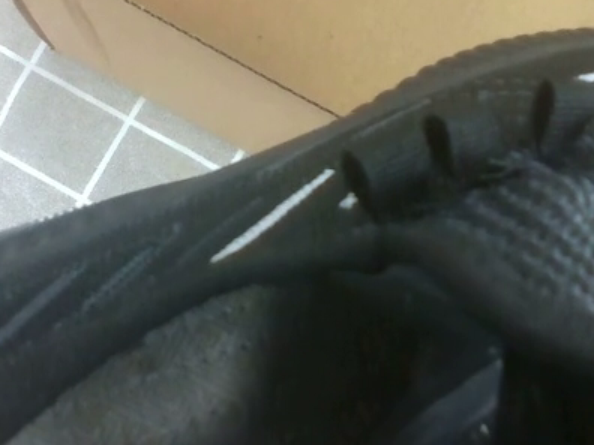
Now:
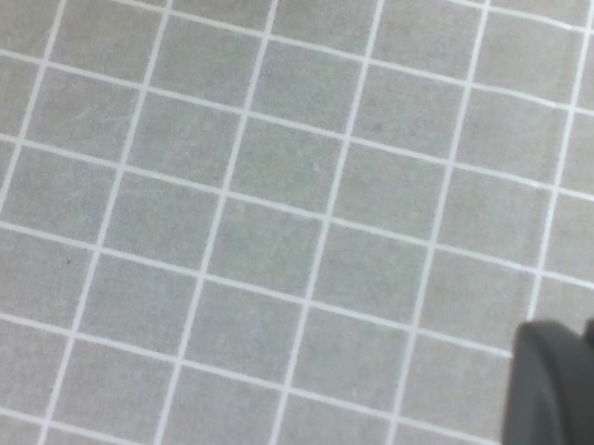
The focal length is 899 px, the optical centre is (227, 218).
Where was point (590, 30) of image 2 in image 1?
out of view
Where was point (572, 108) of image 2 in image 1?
out of view
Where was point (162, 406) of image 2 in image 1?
out of view
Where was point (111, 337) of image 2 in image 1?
out of view
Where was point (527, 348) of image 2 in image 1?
on the gripper
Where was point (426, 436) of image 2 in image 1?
out of view
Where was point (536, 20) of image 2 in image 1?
out of view
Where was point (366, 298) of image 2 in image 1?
out of view
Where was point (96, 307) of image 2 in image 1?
out of view
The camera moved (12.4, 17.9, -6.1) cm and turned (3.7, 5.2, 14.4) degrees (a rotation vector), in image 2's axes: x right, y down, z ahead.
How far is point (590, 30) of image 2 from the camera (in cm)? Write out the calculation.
Match in image 1: out of view, so can't triangulate
Depth by eye ≈ 42.8 cm
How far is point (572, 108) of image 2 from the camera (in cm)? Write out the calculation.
Match in image 1: out of view, so can't triangulate
Depth by eye ≈ 42.0 cm
